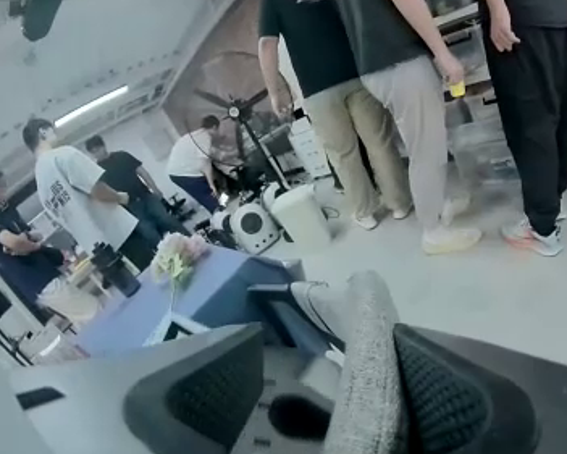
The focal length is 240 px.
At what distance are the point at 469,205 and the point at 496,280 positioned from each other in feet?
1.798

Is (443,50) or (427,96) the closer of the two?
(443,50)

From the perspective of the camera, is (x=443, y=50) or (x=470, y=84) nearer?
(x=443, y=50)

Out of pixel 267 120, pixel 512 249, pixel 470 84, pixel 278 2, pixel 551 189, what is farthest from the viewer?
pixel 267 120

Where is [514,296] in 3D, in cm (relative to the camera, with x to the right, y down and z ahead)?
(82.9, 27.6, 64.7)

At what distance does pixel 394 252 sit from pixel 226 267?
3.254 feet

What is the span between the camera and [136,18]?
2.266 meters

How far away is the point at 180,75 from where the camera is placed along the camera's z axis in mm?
4068

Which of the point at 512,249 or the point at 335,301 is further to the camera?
the point at 512,249

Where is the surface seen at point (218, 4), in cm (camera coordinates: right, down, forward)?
(-97.2, -289.6, 251.7)

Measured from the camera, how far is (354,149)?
128.6 centimetres

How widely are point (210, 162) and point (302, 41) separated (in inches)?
79.00

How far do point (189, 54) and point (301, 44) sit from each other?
359.9 centimetres

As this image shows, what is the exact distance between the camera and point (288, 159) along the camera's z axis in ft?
12.229

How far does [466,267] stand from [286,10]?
147.5 cm

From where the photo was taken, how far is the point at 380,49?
0.704 metres

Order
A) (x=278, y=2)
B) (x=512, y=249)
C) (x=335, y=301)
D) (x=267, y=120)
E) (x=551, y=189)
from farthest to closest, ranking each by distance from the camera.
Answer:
(x=267, y=120)
(x=278, y=2)
(x=512, y=249)
(x=551, y=189)
(x=335, y=301)

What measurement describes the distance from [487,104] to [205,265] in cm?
182.7

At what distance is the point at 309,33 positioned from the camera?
97.5 cm

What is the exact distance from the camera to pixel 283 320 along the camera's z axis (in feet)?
1.668

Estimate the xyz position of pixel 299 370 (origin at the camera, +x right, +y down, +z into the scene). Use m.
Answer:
(0.026, 0.303, 0.480)

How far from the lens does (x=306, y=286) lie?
373mm

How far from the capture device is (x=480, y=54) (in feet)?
3.173
